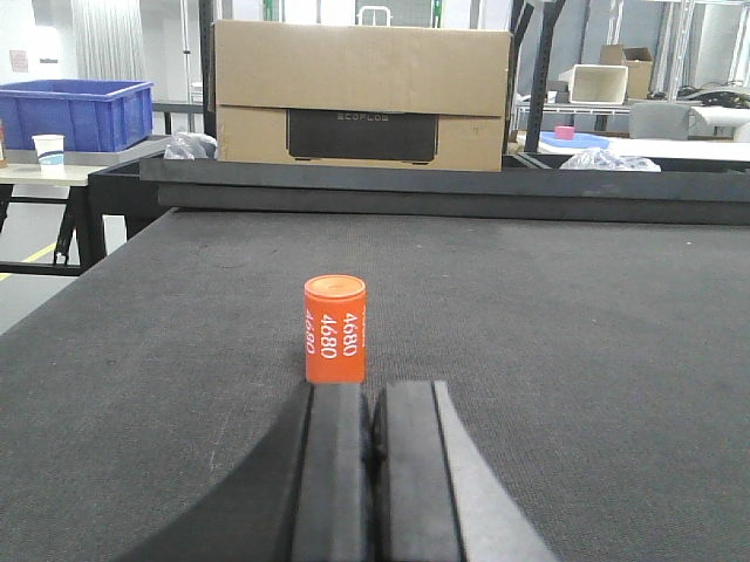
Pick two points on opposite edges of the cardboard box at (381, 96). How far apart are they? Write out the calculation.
Actual size ≈ 45.0 cm
Opposite edges: (216, 90), (505, 102)
Size in pixels = sqrt((505 - 216)^2 + (102 - 90)^2) = 289 px
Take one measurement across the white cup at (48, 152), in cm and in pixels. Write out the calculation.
Actual size ≈ 7.4 cm
Opposite edges: (48, 135), (48, 169)
Size in pixels = 169 - 135 = 34 px
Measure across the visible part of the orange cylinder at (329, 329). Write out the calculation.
Actual size ≈ 4.4 cm
Opposite edges: (306, 329), (365, 329)
Size in pixels = 365 - 306 = 59 px
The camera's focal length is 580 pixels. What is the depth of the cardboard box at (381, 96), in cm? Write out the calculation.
Distance from the camera = focal length * actual size / size in pixels = 580 * 45.0 / 289 = 90.3 cm
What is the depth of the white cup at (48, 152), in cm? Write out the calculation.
Distance from the camera = focal length * actual size / size in pixels = 580 * 7.4 / 34 = 126.2 cm
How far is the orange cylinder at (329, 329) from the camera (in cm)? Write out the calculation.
Distance from the camera = focal length * actual size / size in pixels = 580 * 4.4 / 59 = 43.3 cm
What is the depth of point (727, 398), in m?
0.43
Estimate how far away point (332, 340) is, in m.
0.42
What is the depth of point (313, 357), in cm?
43.2
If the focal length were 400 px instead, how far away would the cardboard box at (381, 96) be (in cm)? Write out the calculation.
Distance from the camera = focal length * actual size / size in pixels = 400 * 45.0 / 289 = 62.3 cm
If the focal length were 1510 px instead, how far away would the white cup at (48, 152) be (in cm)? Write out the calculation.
Distance from the camera = focal length * actual size / size in pixels = 1510 * 7.4 / 34 = 328.6 cm
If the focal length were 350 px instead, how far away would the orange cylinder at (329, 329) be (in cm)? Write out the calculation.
Distance from the camera = focal length * actual size / size in pixels = 350 * 4.4 / 59 = 26.1 cm
